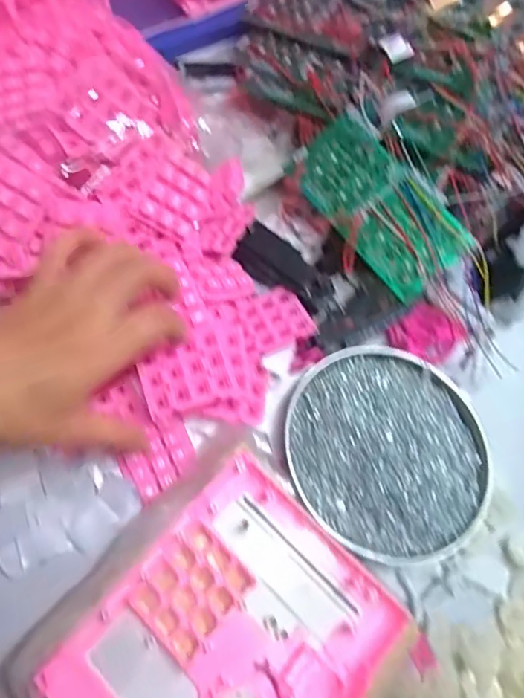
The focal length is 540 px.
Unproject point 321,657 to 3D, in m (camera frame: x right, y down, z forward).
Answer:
(0.031, 0.168, 0.328)

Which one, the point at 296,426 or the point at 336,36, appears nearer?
the point at 296,426

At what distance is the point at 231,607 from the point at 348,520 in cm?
9.5

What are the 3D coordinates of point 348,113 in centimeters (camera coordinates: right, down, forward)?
(6.8, -18.5, 41.1)

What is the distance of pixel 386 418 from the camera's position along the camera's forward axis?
1.257ft

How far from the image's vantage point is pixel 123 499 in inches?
14.33

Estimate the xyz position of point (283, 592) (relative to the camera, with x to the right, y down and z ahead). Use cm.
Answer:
(1.1, 14.0, 34.0)

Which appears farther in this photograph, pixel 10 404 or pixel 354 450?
pixel 354 450

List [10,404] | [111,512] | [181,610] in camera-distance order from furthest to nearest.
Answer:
1. [111,512]
2. [181,610]
3. [10,404]

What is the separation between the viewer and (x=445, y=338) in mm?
429

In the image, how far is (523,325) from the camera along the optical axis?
464 mm

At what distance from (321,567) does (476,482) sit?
0.122m

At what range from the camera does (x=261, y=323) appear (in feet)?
1.315

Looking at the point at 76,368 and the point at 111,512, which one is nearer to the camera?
the point at 76,368

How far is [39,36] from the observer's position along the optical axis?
1.161ft

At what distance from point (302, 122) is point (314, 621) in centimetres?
36.3

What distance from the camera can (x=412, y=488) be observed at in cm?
36.9

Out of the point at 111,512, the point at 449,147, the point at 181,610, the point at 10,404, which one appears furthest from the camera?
the point at 449,147

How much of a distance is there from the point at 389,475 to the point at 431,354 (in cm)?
10.3

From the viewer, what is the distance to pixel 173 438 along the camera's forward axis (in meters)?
0.374

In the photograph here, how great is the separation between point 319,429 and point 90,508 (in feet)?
0.528

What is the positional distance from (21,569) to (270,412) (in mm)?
188

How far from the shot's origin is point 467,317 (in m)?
0.411
